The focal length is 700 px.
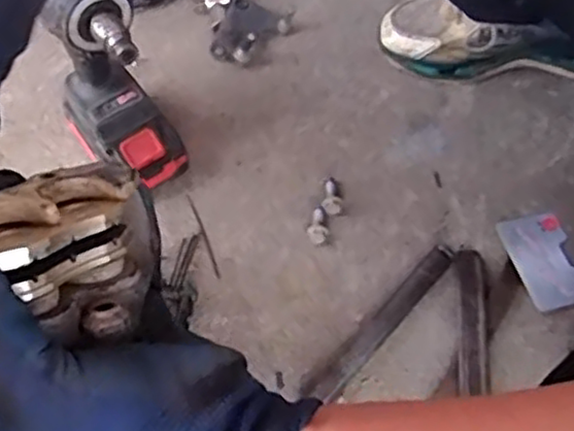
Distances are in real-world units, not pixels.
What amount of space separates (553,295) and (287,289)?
0.729 feet

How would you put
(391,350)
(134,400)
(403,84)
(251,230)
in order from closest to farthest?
1. (134,400)
2. (391,350)
3. (251,230)
4. (403,84)

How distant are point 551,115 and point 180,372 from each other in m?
0.556

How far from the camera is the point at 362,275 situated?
0.617m

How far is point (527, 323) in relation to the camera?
0.591m

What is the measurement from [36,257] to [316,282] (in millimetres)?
403

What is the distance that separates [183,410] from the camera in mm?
225

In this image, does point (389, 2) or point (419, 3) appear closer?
point (419, 3)

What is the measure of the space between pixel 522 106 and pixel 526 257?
0.526ft

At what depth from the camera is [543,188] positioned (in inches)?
25.53

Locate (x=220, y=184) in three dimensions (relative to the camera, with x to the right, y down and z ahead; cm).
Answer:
(-6.4, -3.0, 67.2)

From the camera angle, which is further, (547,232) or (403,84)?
(403,84)

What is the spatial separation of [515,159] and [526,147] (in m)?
0.017

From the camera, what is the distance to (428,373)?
0.566 meters

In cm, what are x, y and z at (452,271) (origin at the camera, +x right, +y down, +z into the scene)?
(14.0, 4.8, 60.3)

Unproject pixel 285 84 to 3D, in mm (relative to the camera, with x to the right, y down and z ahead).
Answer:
(-1, -136, 730)

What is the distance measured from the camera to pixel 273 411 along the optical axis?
0.789 feet

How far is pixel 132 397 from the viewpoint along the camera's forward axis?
21.7 cm

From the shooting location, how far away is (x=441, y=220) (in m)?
0.639

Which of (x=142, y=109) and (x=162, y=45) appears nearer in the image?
(x=142, y=109)

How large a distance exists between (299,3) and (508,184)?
0.976 ft

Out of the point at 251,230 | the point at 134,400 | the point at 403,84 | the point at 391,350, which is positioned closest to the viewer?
the point at 134,400

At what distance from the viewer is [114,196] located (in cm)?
26.9
